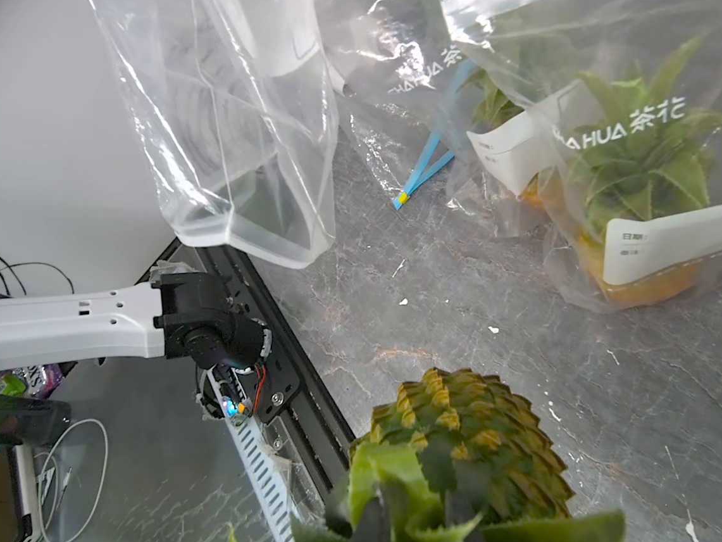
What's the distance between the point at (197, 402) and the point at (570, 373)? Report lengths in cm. About 49.6 cm.
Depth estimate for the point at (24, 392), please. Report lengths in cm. Roughly 84.7 cm from the viewpoint.
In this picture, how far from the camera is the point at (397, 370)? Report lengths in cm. Its depth is about 48.0 cm.
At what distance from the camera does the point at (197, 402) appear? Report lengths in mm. Looks like 626 mm.
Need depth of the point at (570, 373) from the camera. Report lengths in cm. It's about 37.9 cm away.
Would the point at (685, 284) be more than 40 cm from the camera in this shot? No.
